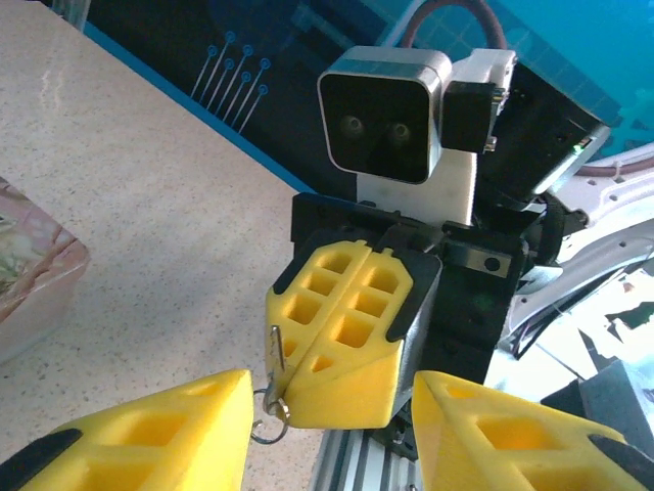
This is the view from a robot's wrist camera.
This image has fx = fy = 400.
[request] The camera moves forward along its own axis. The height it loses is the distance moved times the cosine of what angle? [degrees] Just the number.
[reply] 59
